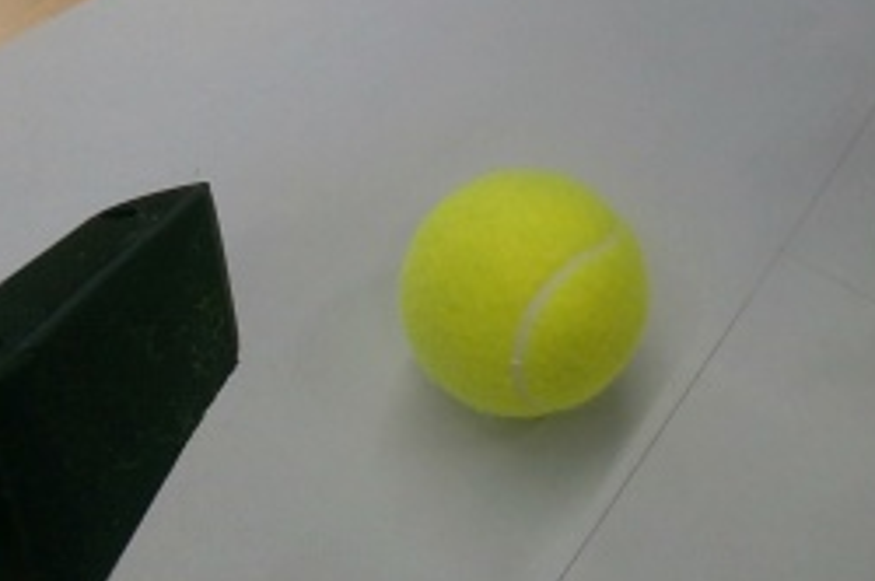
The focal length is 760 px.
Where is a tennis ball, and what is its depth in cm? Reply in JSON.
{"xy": [523, 292], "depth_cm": 17.6}
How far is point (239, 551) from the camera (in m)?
0.19
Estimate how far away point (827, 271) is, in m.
0.26
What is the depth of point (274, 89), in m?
0.30
